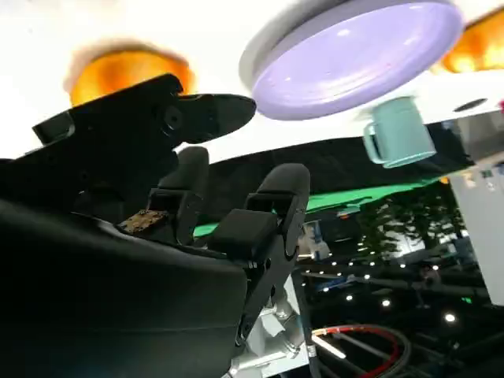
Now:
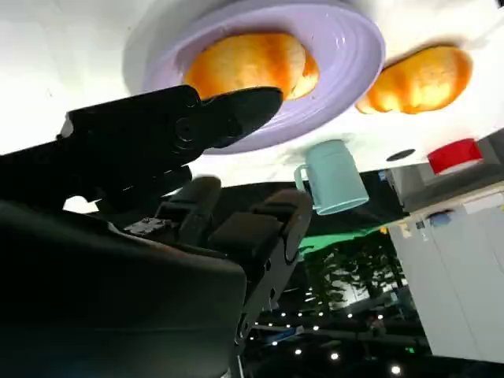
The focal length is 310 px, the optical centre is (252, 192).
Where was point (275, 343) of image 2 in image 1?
[326, 289]
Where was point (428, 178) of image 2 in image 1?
[501, 123]
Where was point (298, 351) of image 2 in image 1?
[349, 297]
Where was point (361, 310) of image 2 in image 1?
[415, 261]
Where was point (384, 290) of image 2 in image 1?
[441, 241]
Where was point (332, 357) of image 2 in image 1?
[384, 303]
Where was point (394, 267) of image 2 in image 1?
[454, 218]
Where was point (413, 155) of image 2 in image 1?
[484, 104]
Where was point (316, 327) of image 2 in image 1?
[367, 276]
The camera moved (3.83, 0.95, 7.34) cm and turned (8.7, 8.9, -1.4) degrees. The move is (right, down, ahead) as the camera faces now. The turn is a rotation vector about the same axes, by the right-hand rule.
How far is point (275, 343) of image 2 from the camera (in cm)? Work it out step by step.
In image 1: (326, 289)
Lens distortion: small
With the camera's turn undone = (326, 289) rotated by (-8.7, -8.9, 1.4) degrees = (276, 342)
Shift in x = 276 - 275 = 1 px, too small to triangulate
Depth by eye ≈ 442.8 cm
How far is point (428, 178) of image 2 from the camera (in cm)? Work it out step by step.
In image 1: (501, 123)
Lens distortion: small
With the camera's turn undone = (501, 123) rotated by (-8.7, -8.9, 1.4) degrees = (427, 180)
Shift in y = 180 - 178 = 2 px, too small to triangulate
Depth by eye ≈ 202.4 cm
